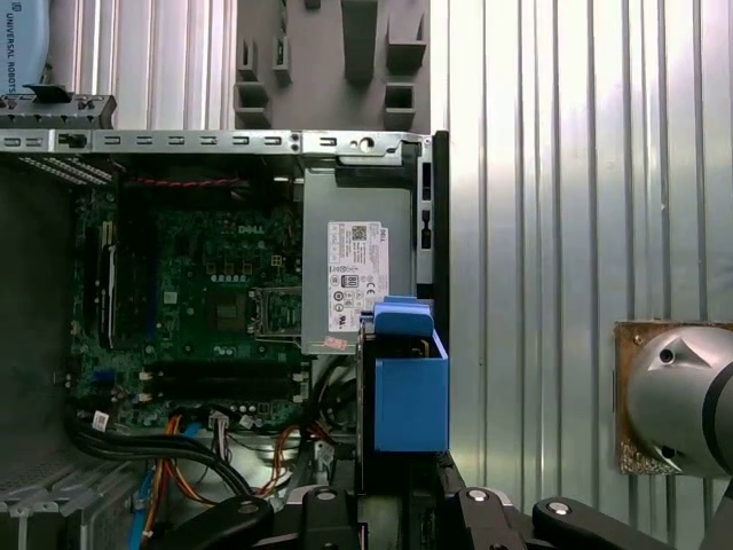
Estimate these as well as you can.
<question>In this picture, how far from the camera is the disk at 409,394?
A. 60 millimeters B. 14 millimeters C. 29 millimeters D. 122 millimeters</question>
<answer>D</answer>
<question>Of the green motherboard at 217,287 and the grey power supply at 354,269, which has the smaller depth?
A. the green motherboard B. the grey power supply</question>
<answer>B</answer>
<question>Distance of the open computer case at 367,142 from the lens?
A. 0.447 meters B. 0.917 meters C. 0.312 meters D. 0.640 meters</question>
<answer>C</answer>
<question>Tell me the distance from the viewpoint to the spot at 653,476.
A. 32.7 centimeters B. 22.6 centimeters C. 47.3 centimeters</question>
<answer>C</answer>
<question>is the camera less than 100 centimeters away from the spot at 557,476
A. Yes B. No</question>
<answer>A</answer>
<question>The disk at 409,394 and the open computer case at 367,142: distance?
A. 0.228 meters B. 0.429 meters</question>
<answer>A</answer>
